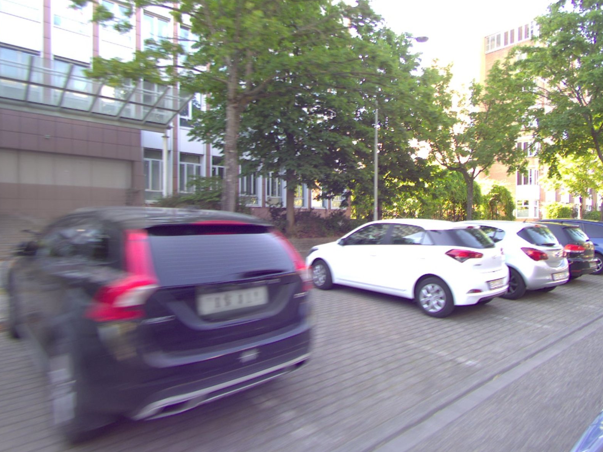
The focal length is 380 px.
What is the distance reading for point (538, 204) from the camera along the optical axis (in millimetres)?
43729

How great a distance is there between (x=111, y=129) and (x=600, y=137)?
70.7 ft

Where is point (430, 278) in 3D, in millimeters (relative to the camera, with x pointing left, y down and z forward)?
(-2020, 786, 5912)

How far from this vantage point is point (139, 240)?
2384mm

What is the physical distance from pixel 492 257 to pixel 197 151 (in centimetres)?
1832

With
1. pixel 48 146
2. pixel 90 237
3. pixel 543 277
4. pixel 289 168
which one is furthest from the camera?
pixel 48 146

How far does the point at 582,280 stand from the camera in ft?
31.1

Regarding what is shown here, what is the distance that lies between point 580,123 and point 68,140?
21.1 m

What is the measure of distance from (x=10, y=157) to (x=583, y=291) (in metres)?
22.2

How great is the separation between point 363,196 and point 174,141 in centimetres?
1130

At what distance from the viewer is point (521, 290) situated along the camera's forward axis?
7122 mm

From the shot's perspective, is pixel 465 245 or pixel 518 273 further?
pixel 518 273

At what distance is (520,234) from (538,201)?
44.0 metres

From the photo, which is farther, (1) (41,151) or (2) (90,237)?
(1) (41,151)

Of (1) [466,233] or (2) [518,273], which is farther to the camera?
(2) [518,273]

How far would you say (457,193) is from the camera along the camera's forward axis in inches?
1217

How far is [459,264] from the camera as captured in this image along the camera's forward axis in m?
5.66

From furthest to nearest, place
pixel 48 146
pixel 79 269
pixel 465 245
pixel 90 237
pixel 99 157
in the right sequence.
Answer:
pixel 99 157 → pixel 48 146 → pixel 465 245 → pixel 90 237 → pixel 79 269

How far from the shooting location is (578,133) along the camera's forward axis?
50.4ft

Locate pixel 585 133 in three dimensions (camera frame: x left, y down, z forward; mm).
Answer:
(-11775, -3697, 15446)

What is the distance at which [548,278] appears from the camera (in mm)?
7003

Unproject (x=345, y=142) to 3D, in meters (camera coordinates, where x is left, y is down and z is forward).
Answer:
(-1.61, -2.92, 13.66)

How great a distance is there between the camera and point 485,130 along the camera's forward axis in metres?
15.2
